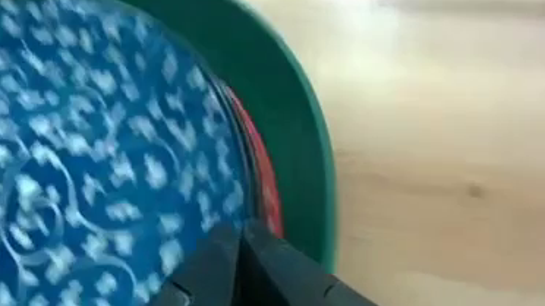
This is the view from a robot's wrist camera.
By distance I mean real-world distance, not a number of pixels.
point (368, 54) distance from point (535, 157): 7cm
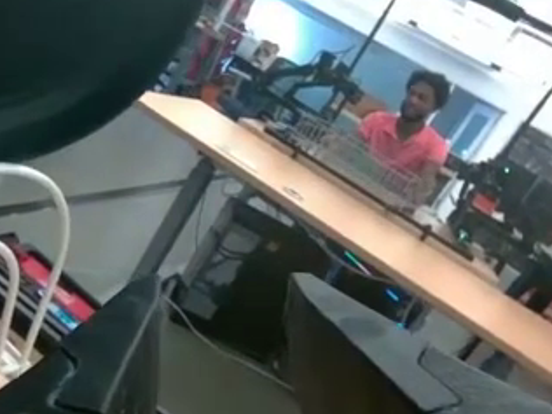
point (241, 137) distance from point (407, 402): 219cm
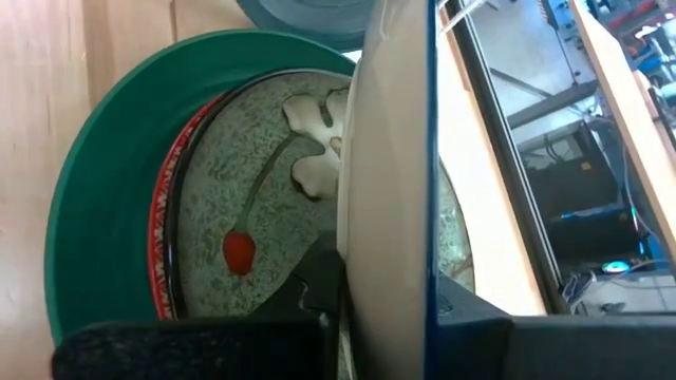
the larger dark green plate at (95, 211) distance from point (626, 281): 325cm
